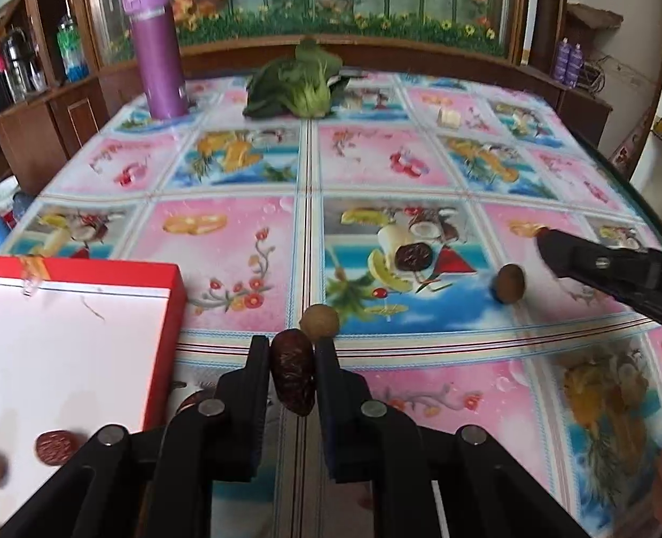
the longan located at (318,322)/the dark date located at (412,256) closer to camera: The longan.
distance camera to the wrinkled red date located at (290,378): 11.1 cm.
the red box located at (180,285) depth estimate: 17.9 cm.
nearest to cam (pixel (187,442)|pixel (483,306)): Pixel (187,442).
